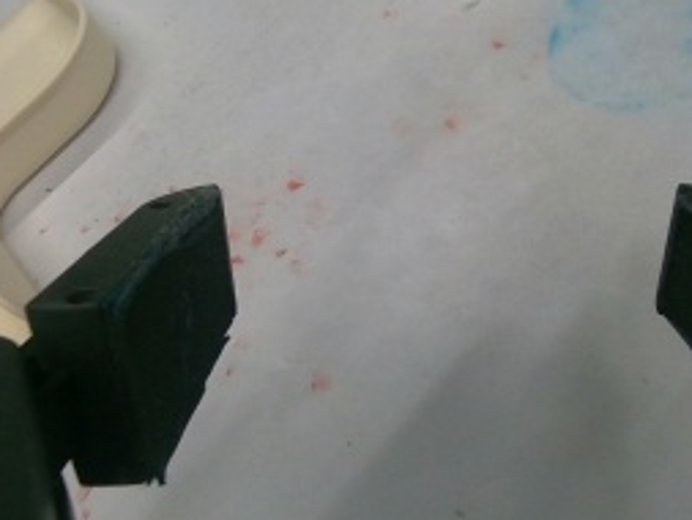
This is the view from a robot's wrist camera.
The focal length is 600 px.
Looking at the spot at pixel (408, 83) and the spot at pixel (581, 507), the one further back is the spot at pixel (408, 83).
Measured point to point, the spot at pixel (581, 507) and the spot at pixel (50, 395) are 0.089 m apart.
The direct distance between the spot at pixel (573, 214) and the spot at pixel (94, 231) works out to 0.142 m.
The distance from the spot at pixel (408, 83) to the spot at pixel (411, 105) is 0.009 m.
